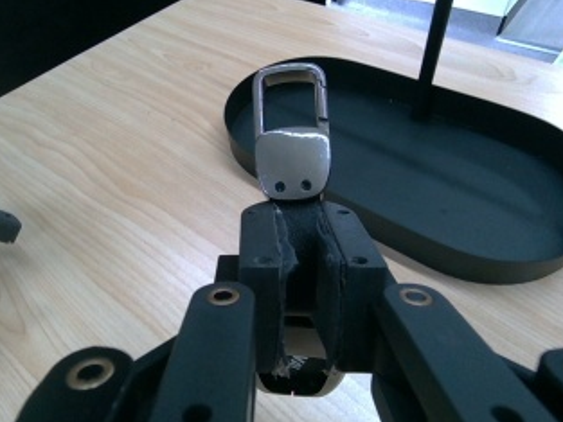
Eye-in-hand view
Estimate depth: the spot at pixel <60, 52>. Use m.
1.096 m
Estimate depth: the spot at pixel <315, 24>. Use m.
0.496 m
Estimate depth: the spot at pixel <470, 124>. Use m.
0.349 m
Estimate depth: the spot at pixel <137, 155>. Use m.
0.359 m
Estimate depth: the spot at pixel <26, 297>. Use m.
0.270 m
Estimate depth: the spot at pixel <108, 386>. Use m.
0.053 m
